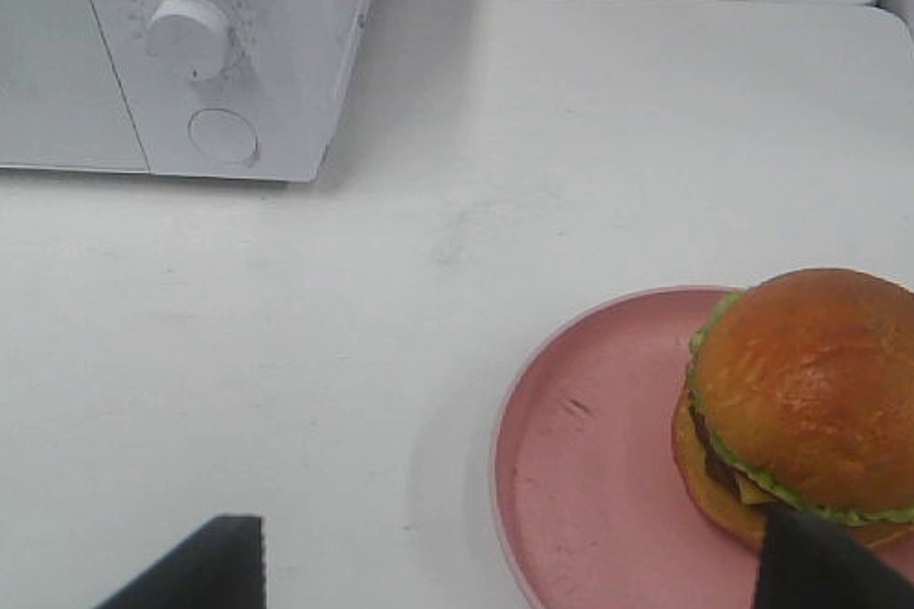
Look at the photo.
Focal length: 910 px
**Question:** Which way should the wrist shift in the image, left or right, to go from hovering above the burger to hovering above the round button seen at (223,135)?
**Answer:** left

**Question:** To wedge a folded napkin into the gap between the burger and the round button seen at (223,135), which side of the burger should it go against, from the camera's view: left or right?
**Answer:** left

